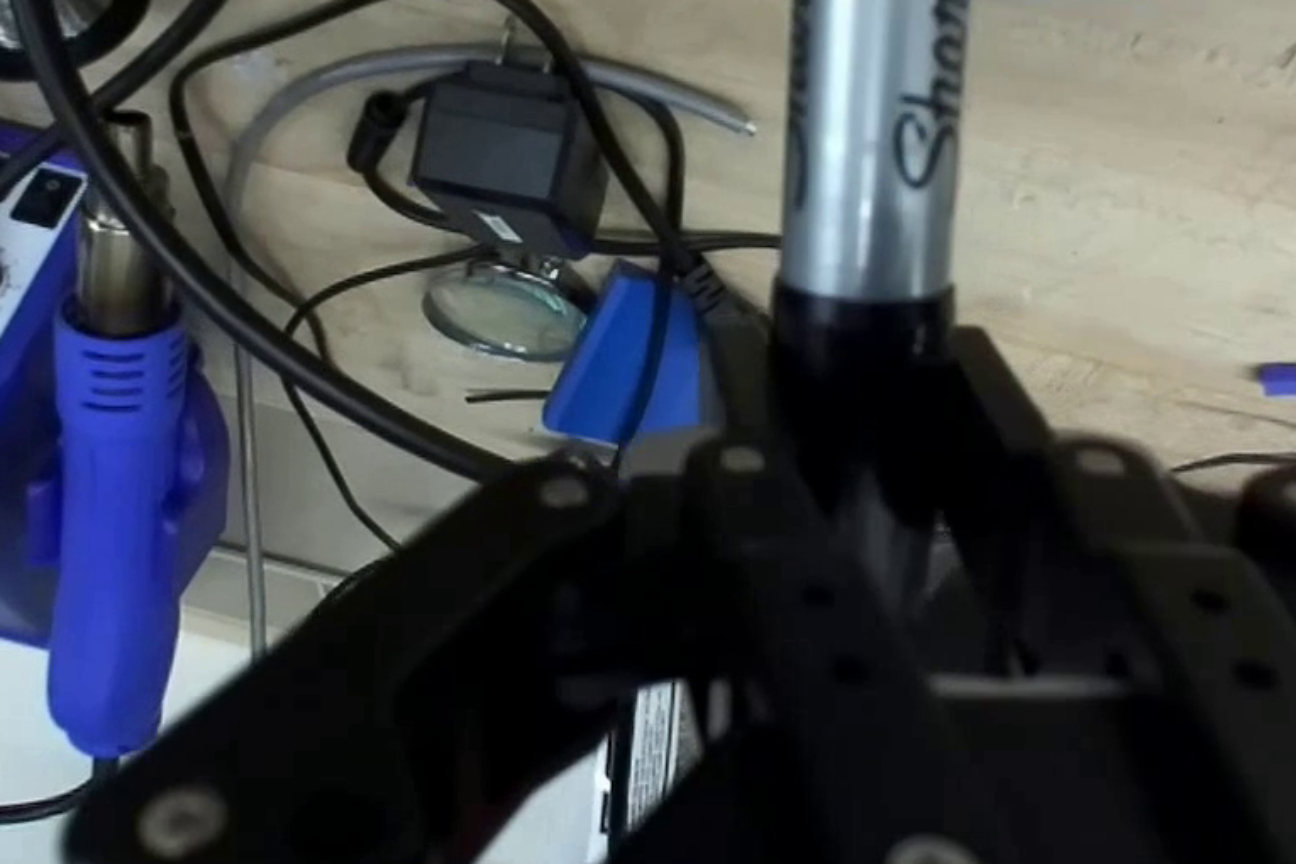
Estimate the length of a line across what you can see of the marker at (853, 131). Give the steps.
Physical size ≈ 2.0 cm
Edge pixels: (789, 128), (963, 138)
Size in the image = √((963 - 789)² + (138 - 128)²) = 174 px
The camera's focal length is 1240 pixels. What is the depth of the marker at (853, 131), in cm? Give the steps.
Distance = focal length · physical size / size in the image = 1240 · 2.0 / 174 = 14.3 cm
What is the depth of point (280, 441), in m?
0.535
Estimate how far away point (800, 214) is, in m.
0.148
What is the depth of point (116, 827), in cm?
8.0
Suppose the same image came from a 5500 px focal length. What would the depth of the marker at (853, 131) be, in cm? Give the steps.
Distance = focal length · physical size / size in the image = 5500 · 2.0 / 174 = 63.2 cm
